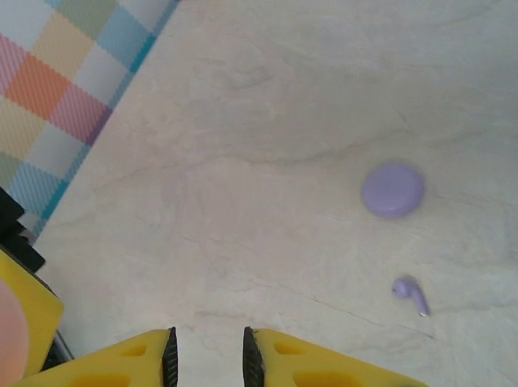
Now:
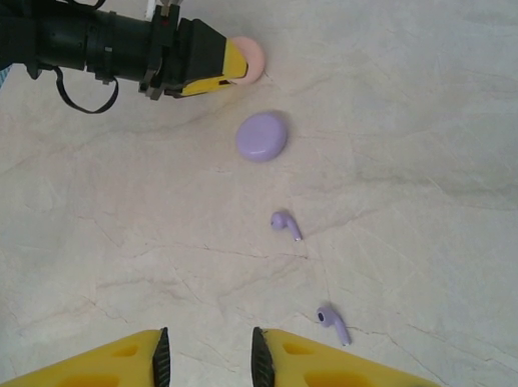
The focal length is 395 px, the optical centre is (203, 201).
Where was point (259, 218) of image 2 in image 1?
[378, 280]
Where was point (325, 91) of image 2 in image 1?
[475, 147]
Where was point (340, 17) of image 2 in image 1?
[505, 60]
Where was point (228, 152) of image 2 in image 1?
[350, 199]
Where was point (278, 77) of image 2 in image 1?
[417, 123]
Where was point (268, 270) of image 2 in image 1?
[382, 340]
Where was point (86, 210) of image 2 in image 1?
[193, 232]
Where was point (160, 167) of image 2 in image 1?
[273, 202]
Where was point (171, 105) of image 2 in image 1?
[290, 138]
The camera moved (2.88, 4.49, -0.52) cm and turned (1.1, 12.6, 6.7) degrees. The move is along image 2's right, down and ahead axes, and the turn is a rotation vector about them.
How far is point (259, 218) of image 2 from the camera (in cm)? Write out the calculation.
Same point in image 1: (378, 280)
Lens distortion: small
With the camera's turn undone = (378, 280) rotated by (-1.1, -12.6, -6.7) degrees = (290, 267)
Shift in y = 267 − 218 = 49 px
Pixels from centre = 267 − 201 = 66 px
Depth = (focal length × move down − pixels from centre × move ahead) ÷ shift = (395 × 4.49 − 66 × (-0.52)) ÷ 49 = (1773.55 − (-34.32)) ÷ 49 = 1807.87 ÷ 49 = 36.9 cm
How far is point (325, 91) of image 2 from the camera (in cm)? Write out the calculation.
Same point in image 1: (475, 147)
Lens distortion: small
With the camera's turn undone = (475, 147) rotated by (-1.1, -12.6, -6.7) degrees = (355, 137)
Shift in y = 137 − 91 = 46 px
Pixels from centre = 137 − 201 = -64 px
Depth = (focal length × move down − pixels from centre × move ahead) ÷ shift = (395 × 4.49 − (-64) × (-0.52)) ÷ 46 = (1773.55 − 33.28) ÷ 46 = 1740.27 ÷ 46 = 37.8 cm
